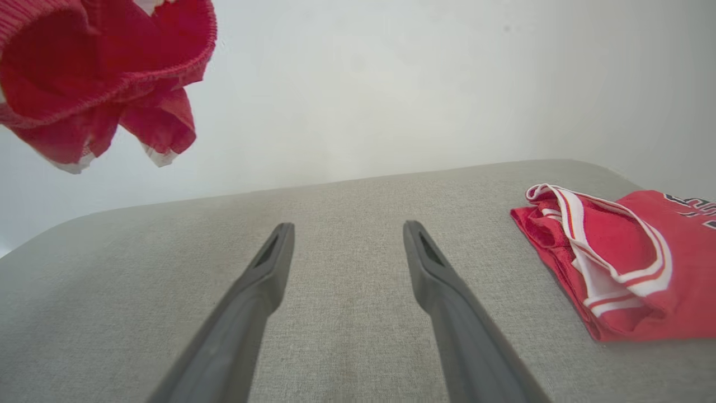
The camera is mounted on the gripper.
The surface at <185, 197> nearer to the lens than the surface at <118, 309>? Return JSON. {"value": false}
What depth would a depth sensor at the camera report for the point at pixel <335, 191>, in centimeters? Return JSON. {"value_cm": 43.1}
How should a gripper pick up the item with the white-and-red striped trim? pinch a fold of the fabric
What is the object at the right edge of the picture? a red sports jersey
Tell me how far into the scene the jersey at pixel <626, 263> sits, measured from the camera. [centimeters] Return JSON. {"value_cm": 19.4}
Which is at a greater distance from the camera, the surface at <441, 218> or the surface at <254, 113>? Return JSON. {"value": "surface at <254, 113>"}
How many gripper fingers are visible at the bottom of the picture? two
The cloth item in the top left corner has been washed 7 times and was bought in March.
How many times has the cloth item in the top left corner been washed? 7 times
